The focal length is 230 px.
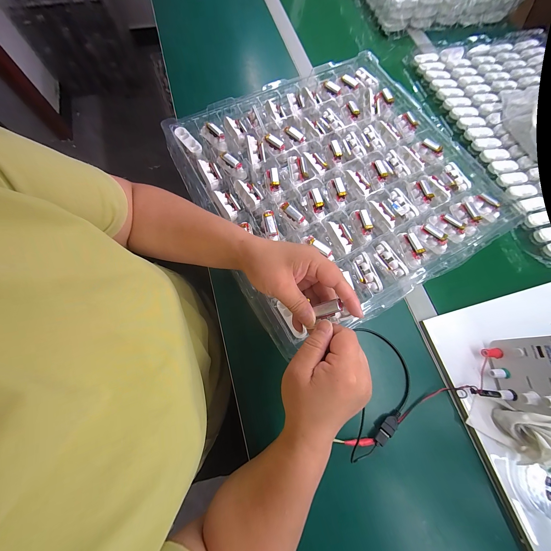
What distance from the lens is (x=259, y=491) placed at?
0.230 meters

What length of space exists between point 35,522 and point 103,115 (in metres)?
1.860

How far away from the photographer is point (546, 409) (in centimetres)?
27.2

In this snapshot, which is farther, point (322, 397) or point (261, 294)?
point (261, 294)

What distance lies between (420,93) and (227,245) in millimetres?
608

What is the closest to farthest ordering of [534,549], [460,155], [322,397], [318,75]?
[322,397]
[534,549]
[460,155]
[318,75]

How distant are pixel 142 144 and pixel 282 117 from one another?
57.26 inches

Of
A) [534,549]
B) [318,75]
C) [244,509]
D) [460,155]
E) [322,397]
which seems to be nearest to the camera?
[322,397]

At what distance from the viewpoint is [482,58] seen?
21.74 inches

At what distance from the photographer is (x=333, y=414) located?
21.3cm

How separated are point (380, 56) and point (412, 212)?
560 millimetres

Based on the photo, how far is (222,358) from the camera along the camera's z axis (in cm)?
42.1

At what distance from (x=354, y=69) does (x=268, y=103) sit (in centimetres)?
20.4

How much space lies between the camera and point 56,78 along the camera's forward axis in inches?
48.12

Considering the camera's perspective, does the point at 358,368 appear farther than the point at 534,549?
No

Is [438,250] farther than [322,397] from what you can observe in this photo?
Yes

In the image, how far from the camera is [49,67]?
1.178 metres

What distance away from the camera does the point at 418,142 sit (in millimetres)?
438

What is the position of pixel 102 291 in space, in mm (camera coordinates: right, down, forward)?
(-146, 14, 195)

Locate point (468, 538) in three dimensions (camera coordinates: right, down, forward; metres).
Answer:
(0.236, 0.322, 0.284)

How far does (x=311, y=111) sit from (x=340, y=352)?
447 mm

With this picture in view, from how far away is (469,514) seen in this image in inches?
11.70

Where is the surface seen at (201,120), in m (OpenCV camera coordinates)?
(-0.136, -0.284, 0.424)
